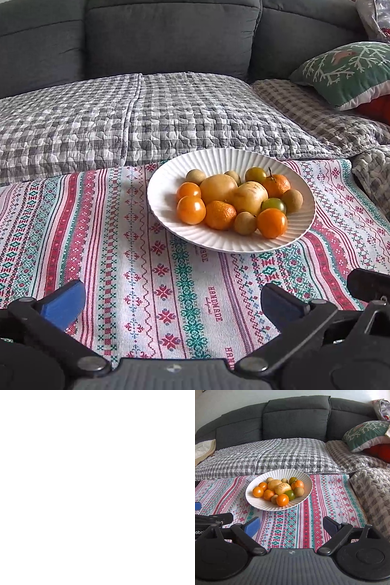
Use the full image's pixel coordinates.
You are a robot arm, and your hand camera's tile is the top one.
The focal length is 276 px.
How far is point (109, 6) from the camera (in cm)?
72.4
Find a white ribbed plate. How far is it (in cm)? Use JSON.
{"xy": [299, 235], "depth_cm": 27.4}
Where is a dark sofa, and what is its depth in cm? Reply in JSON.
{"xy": [170, 27], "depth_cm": 73.6}
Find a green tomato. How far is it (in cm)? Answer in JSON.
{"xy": [274, 204], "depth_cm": 30.9}
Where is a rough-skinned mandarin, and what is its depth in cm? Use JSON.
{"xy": [220, 214], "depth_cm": 31.1}
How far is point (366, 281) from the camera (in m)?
0.13
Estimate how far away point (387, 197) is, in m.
0.36
